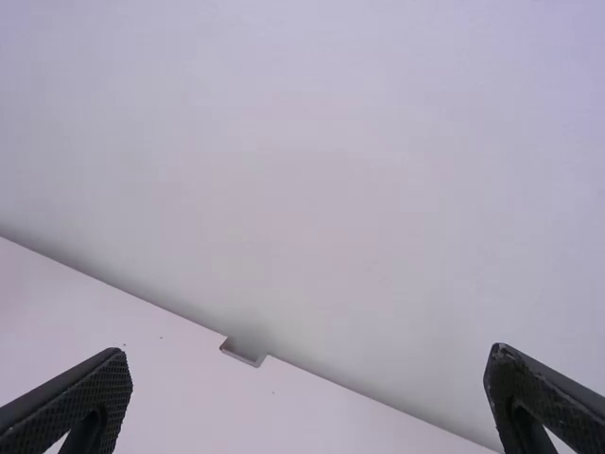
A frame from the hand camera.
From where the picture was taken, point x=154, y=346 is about 51.2 centimeters away.
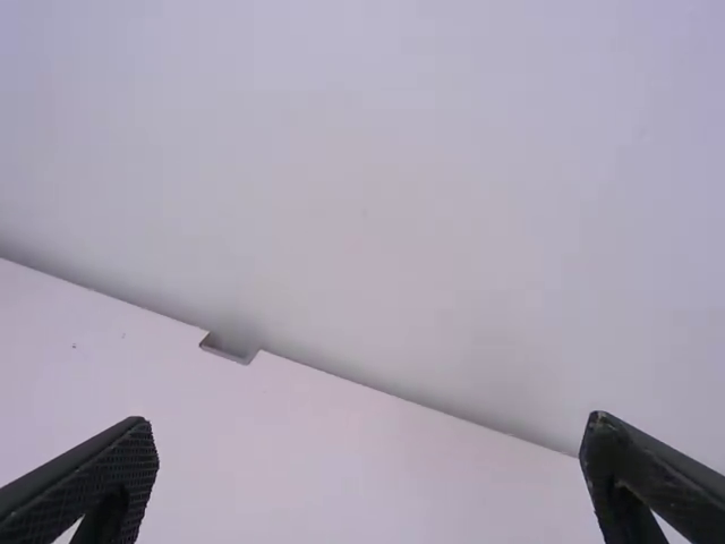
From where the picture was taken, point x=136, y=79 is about 43.8 centimeters away.
